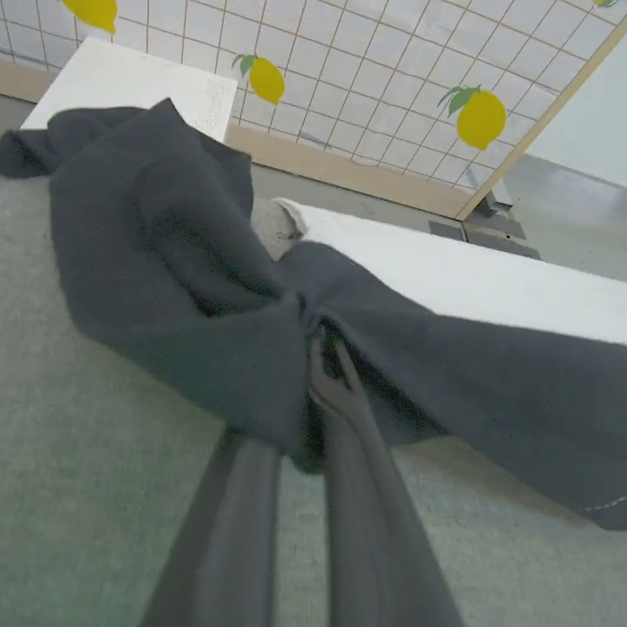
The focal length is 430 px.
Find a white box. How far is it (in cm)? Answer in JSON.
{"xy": [134, 82], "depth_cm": 55.3}
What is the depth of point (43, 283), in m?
0.15
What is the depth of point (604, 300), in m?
0.24
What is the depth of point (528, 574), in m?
0.13
